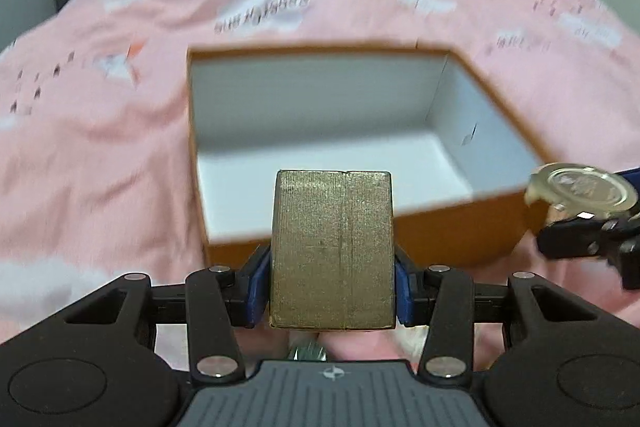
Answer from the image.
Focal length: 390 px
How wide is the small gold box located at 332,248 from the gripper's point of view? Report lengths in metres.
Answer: 0.040 metres
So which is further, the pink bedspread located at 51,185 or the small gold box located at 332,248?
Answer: the pink bedspread
